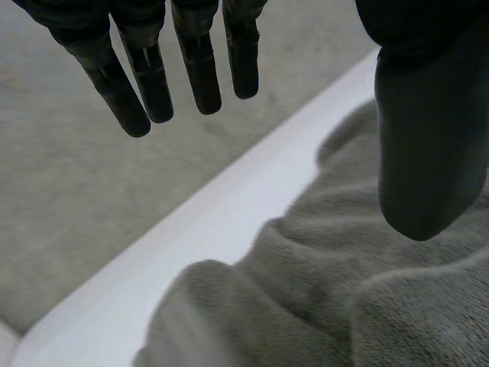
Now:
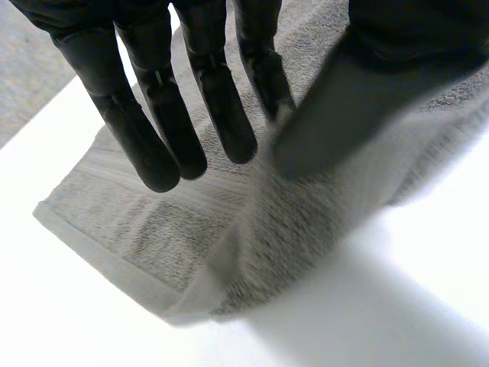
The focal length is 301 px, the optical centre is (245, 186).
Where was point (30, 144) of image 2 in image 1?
[110, 285]
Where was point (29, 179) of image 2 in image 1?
[98, 331]
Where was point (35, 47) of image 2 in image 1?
[136, 194]
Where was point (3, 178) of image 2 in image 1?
[77, 320]
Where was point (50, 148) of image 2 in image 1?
[126, 297]
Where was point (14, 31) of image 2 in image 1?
[124, 183]
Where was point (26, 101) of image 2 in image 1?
[117, 239]
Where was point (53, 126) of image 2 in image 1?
[134, 270]
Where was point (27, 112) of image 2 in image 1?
[116, 249]
